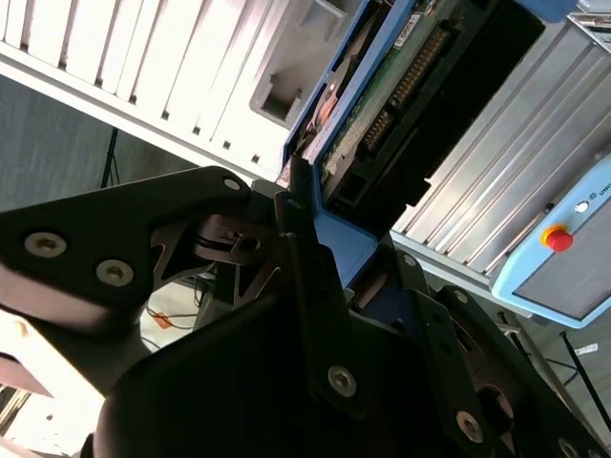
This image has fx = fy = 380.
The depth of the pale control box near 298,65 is 42 cm.
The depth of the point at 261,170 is 49 cm.
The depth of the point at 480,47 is 11 cm.
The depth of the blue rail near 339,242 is 13 cm.
